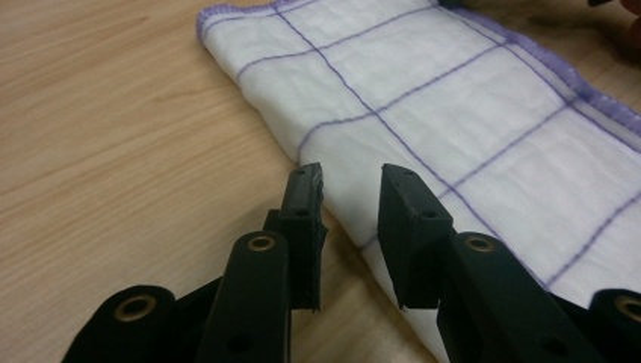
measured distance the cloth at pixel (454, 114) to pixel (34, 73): 7.8 inches
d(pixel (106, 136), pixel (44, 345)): 3.1 inches
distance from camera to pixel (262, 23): 6.3 inches
